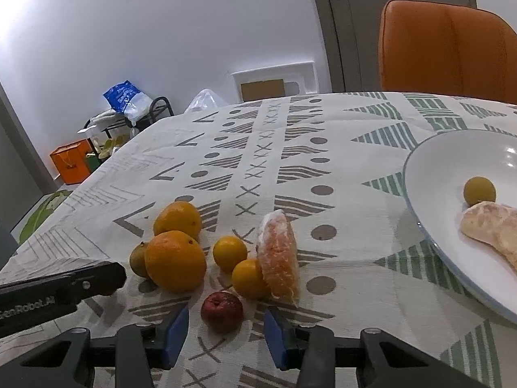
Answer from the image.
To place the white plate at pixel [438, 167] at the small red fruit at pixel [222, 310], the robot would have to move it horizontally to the left in the image.
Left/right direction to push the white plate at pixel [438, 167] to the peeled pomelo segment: left.
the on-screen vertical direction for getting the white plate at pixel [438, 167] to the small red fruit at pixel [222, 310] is down
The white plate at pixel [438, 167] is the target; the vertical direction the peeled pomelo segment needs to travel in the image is up.
